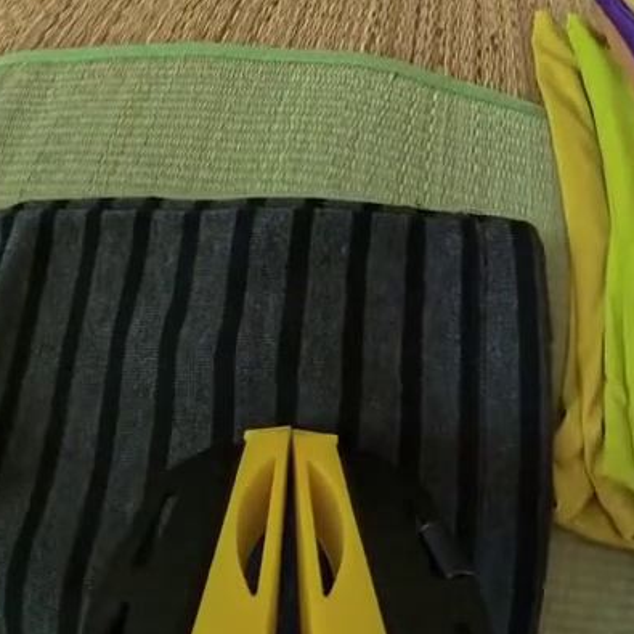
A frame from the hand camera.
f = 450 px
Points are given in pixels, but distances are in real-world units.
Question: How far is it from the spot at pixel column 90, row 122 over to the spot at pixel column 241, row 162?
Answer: About 9.8 centimeters apart.

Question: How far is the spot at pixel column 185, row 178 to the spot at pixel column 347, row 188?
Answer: Roughly 7.9 centimeters.

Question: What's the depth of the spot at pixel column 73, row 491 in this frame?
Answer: Depth: 15.7 centimeters.

